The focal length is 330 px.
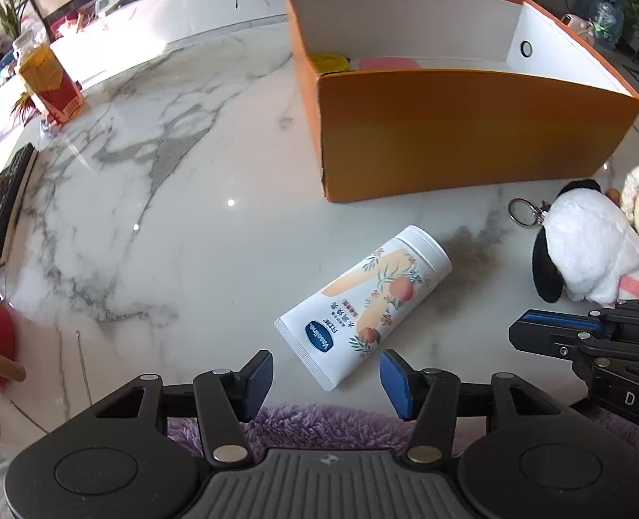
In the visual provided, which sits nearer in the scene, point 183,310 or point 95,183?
point 183,310

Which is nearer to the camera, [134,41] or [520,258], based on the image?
[520,258]

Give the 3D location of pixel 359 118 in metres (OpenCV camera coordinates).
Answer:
(0.023, -0.082, 0.177)

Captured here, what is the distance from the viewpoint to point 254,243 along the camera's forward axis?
0.243m

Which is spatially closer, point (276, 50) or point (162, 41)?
point (276, 50)

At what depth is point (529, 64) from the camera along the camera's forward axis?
29.9 centimetres

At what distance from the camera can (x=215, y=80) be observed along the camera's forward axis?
354 mm

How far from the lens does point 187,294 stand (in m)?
0.228

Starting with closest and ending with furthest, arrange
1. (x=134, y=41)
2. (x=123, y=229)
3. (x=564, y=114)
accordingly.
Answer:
(x=564, y=114), (x=123, y=229), (x=134, y=41)

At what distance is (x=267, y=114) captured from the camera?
30.9 cm

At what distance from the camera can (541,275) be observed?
18.8 centimetres

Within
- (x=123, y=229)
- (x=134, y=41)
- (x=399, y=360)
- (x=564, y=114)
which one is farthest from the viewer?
(x=134, y=41)

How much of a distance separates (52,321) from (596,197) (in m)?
0.456

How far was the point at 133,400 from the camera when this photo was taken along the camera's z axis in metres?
0.077

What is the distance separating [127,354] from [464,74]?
0.290 metres

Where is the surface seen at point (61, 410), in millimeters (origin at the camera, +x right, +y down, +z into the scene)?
(-217, 121, 191)

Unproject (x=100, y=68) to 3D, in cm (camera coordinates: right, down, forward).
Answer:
(-116.2, -103.3, 124.5)

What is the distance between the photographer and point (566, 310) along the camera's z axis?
0.198 m

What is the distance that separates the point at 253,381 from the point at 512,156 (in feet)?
0.787

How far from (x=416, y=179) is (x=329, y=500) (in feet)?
0.743

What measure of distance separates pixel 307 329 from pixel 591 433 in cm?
16.3

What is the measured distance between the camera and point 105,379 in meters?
0.202

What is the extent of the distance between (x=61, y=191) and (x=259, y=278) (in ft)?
0.962
